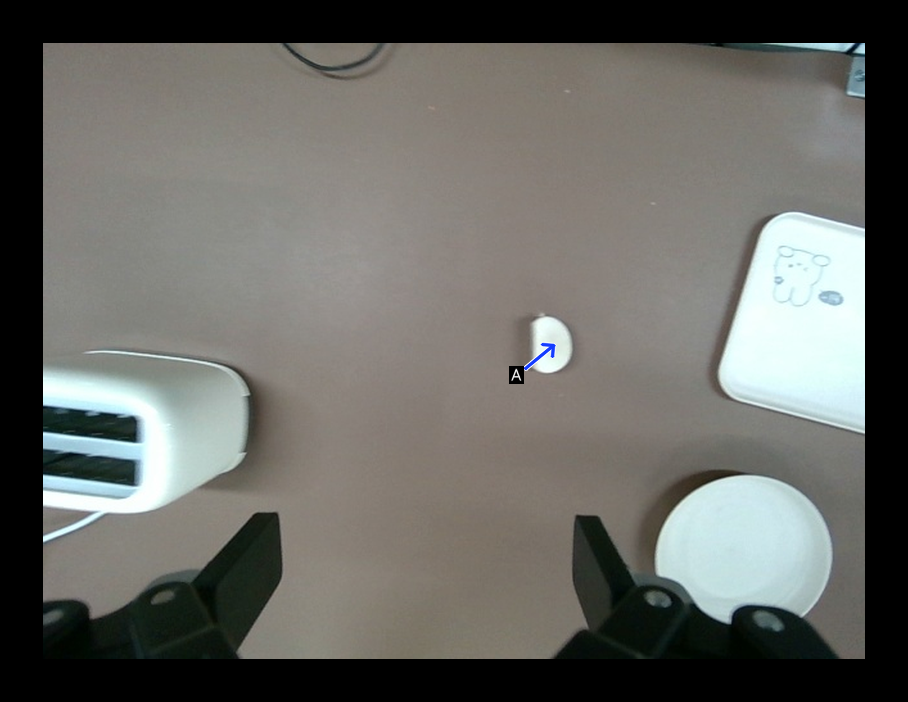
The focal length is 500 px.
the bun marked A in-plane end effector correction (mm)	right by 117 and up by 40
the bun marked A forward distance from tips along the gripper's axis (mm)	401
